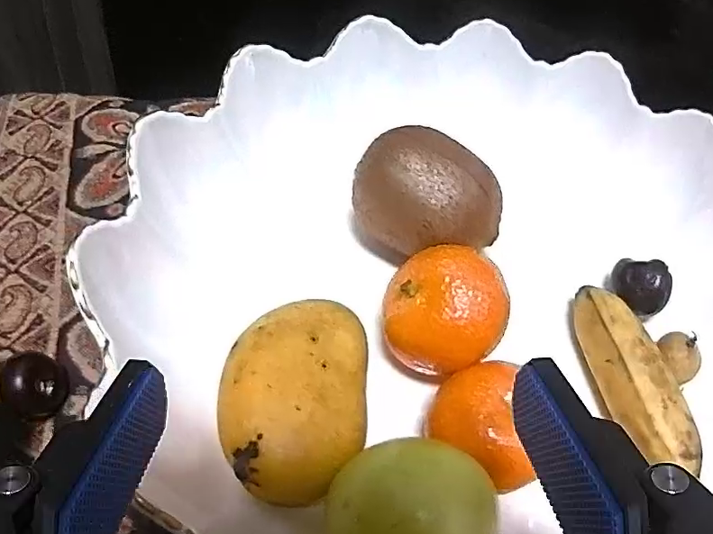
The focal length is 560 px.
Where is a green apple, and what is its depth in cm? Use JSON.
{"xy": [410, 516], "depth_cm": 12.2}
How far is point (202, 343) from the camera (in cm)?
18.8
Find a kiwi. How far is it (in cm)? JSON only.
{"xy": [425, 189], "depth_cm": 21.0}
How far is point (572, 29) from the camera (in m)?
0.347
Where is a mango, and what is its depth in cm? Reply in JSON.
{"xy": [290, 399], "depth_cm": 15.6}
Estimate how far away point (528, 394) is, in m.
0.106
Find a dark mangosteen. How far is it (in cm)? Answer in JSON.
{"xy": [642, 285], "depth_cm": 21.2}
